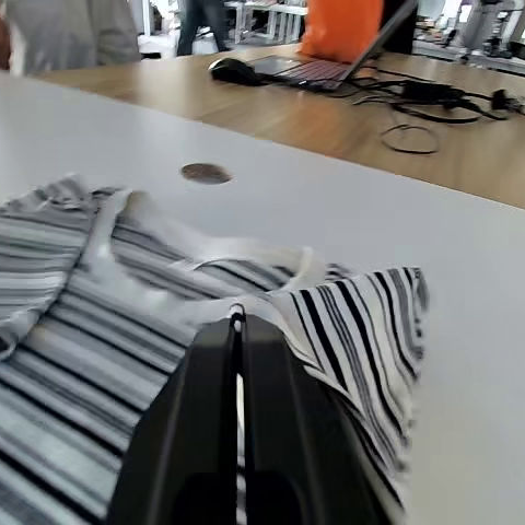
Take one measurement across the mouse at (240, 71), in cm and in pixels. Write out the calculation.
True span: about 9.1 cm
Opposite edges: (210, 66), (259, 75)
Span in the image = sqrt((259 - 210)^2 + (75 - 66)^2) = 50 px
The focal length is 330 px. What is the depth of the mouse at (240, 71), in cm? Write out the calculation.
Distance from the camera = focal length * true span / span in the image = 330 * 9.1 / 50 = 60.1 cm
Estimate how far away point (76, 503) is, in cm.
10.4
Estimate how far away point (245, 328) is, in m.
0.091
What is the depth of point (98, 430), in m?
0.115
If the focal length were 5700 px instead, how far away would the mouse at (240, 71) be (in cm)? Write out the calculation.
Distance from the camera = focal length * true span / span in the image = 5700 * 9.1 / 50 = 1037.4 cm
